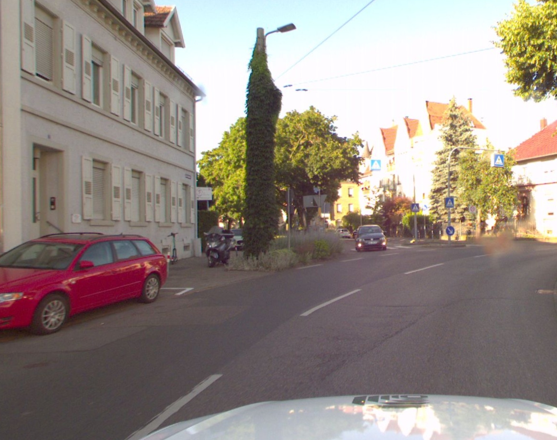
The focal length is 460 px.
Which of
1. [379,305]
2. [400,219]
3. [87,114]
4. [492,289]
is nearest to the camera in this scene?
[379,305]

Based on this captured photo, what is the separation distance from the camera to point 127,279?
32.4ft

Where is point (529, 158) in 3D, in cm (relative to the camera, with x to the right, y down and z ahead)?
(2249, -547, 3762)

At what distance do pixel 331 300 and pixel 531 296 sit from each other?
3.78m

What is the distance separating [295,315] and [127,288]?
4.12m

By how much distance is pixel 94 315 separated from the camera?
9.15 metres

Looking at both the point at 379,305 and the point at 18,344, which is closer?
the point at 18,344

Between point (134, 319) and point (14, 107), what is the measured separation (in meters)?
7.00

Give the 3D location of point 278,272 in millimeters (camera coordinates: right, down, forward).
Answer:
(158, 1609, 14667)

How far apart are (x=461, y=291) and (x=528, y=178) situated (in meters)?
35.9

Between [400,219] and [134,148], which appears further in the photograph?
[400,219]

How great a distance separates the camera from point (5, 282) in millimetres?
7741

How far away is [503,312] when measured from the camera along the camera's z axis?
21.9ft

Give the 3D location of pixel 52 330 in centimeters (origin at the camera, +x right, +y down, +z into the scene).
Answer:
(-326, 165, 801)

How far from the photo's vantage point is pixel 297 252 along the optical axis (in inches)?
694

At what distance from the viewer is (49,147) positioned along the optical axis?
14322mm

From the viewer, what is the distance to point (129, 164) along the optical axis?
60.2 ft

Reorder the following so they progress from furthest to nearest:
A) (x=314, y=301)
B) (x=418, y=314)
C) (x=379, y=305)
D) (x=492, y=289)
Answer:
1. (x=492, y=289)
2. (x=314, y=301)
3. (x=379, y=305)
4. (x=418, y=314)

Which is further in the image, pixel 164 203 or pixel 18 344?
pixel 164 203

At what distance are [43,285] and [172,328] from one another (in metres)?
2.25

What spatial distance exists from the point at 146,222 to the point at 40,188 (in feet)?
17.6

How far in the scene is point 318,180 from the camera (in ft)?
126

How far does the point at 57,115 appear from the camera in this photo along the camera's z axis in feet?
46.9
